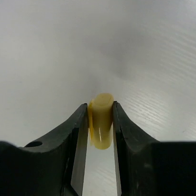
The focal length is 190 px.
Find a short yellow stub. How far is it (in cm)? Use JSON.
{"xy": [101, 118], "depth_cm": 10.9}
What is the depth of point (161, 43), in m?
0.186
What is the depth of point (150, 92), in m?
0.204
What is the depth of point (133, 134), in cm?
8.6
